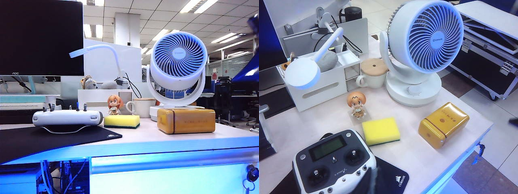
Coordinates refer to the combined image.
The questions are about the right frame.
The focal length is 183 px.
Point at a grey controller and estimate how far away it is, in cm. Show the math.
Pixel: (334, 163)
Endpoints: (292, 161), (376, 161)
Size in the image = 376 − 292 = 84 px
Real size ≈ 19.8 cm
Depth = focal length × real size / size in the image = 183 × 19.8 / 84 = 43.1 cm
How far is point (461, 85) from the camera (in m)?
1.988
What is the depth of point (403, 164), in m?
0.501
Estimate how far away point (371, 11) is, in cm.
301.9
